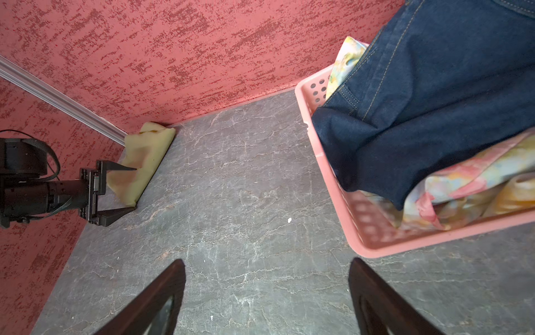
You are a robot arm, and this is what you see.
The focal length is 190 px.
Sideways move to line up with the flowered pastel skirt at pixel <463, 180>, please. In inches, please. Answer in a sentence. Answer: To be in line with the flowered pastel skirt at pixel <463, 180>, the fingertips should slide 7.2 in right.
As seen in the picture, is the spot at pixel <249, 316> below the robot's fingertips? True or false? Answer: True.
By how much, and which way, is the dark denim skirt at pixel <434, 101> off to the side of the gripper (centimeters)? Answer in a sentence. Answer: Lining my fingers up with the dark denim skirt at pixel <434, 101> takes a sideways move of 20.7 cm right.
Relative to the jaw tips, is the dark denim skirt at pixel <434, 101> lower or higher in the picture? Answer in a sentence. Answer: In the picture, the dark denim skirt at pixel <434, 101> appears higher than the jaw tips.
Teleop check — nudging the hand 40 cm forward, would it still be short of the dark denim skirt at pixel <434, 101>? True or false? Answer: false
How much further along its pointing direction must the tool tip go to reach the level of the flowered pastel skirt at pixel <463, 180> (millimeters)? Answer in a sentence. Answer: Looking down the gripper's axis, the fingertips are behind the flowered pastel skirt at pixel <463, 180> by 88 mm.
